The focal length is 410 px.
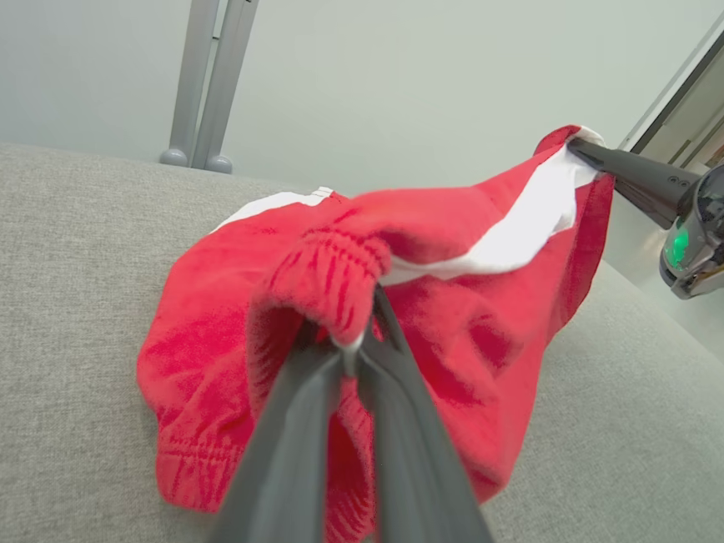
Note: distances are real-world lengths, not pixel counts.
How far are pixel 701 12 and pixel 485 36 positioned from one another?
1.814 feet

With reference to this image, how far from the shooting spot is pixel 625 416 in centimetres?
32.0

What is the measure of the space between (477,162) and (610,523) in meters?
0.761

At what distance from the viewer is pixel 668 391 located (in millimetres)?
384

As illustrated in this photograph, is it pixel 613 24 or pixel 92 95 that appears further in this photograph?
pixel 613 24

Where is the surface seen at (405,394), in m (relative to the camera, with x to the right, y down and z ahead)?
(0.008, 0.021, 0.071)

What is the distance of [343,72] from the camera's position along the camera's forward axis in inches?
24.79

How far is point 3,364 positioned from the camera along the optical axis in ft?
0.500

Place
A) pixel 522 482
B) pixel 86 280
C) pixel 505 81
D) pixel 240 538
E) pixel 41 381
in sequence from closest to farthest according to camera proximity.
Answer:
pixel 240 538
pixel 41 381
pixel 86 280
pixel 522 482
pixel 505 81

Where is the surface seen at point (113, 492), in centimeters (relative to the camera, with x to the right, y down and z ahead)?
(-8.9, 8.0, 13.9)

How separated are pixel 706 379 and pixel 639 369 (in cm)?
12.5

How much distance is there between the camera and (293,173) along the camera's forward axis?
0.713 meters

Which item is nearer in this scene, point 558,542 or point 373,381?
point 373,381

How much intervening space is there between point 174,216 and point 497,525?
0.261 meters

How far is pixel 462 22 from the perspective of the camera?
65.9 centimetres

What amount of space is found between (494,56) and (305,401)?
2.643 feet

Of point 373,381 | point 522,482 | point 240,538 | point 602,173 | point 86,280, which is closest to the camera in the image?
point 240,538

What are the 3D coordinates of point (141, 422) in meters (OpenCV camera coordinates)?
(-0.090, 0.062, 0.160)

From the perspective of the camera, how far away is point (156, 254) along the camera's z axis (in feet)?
0.769

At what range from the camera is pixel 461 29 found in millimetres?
665

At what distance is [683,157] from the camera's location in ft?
14.341

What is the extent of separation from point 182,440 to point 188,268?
9.4 cm

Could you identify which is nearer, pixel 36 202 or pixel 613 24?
pixel 36 202
